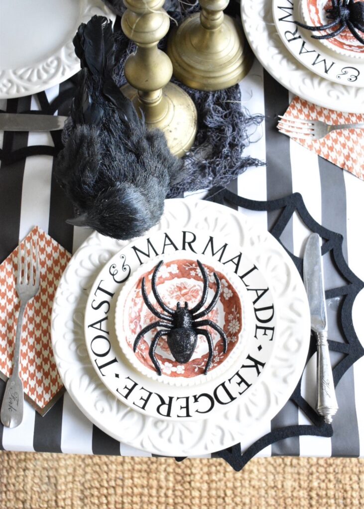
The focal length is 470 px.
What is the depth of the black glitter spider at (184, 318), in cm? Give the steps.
Edges: (161, 260), (161, 375)
Actual size across the view ≈ 18.2 cm
Size in pixels = 375 − 260 = 115 px
Depth = focal length × actual size / size in pixels = 470 × 18.2 / 115 = 74.4 cm
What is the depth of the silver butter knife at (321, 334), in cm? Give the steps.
Edges: (309, 235), (328, 423)
Actual size across the view ≈ 31.6 cm
Size in pixels = √((328 − 309)² + (423 − 235)²) = 189 px
Depth = focal length × actual size / size in pixels = 470 × 31.6 / 189 = 78.6 cm
